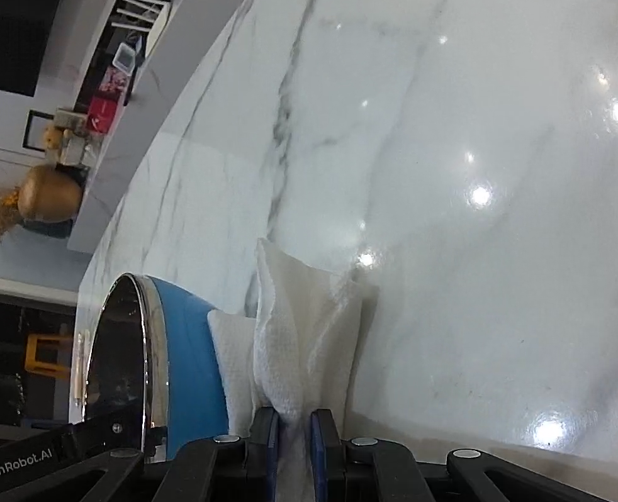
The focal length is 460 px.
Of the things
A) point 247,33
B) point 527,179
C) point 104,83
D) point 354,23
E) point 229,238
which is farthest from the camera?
point 104,83

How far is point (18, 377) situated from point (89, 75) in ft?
8.15

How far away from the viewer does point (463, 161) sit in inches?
5.74

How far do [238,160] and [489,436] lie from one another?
0.769 feet

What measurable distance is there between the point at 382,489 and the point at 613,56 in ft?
0.41

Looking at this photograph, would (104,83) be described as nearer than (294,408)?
No

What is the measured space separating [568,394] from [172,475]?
9.1 cm

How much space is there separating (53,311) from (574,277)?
3.01 meters

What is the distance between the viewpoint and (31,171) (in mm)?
2148

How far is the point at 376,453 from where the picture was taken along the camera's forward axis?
0.295ft

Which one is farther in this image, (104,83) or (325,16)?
(104,83)

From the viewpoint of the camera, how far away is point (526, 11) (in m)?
0.13

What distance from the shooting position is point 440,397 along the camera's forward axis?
5.19 inches

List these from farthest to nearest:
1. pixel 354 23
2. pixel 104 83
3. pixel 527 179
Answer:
1. pixel 104 83
2. pixel 354 23
3. pixel 527 179

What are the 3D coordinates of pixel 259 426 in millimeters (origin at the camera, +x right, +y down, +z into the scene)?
(-12, 43, 111)

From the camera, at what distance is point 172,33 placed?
1.36 meters

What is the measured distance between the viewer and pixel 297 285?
0.15m

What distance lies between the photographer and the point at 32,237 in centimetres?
252.0

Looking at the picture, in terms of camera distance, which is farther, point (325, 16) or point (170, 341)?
point (325, 16)

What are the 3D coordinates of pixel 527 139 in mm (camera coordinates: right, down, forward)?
(64, -34, 126)

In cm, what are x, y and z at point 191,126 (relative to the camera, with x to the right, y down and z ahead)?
(-10.6, -11.6, 41.4)

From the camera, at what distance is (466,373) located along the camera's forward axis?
0.13m

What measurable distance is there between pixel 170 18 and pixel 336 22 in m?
1.32
